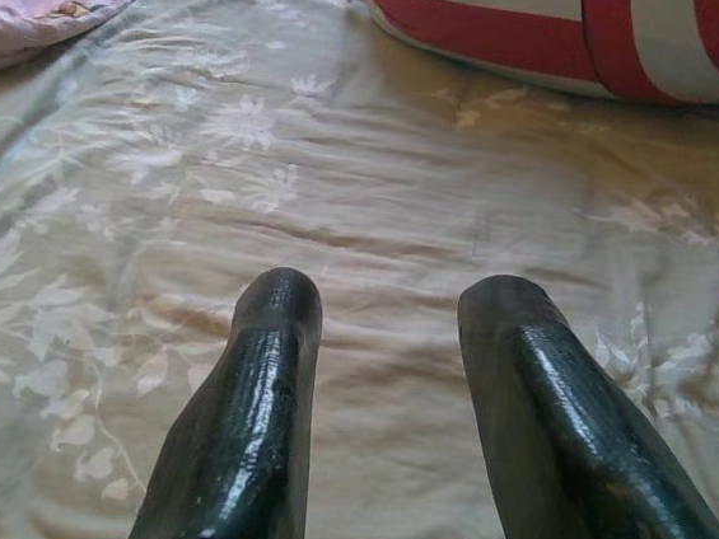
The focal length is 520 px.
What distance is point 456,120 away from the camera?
61.2 centimetres

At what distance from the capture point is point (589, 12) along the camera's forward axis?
1.827 ft

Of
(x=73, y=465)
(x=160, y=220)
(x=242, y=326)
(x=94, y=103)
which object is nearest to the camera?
(x=242, y=326)

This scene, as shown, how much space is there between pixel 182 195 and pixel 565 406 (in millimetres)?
464

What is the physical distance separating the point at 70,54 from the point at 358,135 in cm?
33.9

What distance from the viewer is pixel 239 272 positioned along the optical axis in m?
0.43

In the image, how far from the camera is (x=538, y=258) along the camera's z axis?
1.608ft

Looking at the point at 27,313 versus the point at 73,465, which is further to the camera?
the point at 27,313

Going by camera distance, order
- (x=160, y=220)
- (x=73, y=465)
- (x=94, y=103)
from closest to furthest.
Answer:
(x=73, y=465) < (x=160, y=220) < (x=94, y=103)

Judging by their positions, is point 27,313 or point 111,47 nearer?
point 27,313

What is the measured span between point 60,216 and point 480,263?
37.2 cm

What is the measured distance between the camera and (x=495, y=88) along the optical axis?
2.172 ft

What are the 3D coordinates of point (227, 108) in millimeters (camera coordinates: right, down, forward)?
(-147, -177, 566)

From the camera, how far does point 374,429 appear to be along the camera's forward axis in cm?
36.2

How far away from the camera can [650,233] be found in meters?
0.53

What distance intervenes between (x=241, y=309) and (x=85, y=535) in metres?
0.29

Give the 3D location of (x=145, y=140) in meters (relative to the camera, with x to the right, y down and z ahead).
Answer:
(-0.216, -0.130, 0.514)

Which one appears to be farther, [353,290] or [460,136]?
[460,136]

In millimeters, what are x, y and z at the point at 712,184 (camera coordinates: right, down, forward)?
(407, -98, 598)

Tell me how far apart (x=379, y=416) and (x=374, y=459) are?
31 mm

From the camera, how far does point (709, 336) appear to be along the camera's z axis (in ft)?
1.48

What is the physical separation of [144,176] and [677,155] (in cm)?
60.2

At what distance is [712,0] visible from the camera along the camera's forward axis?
1.755ft
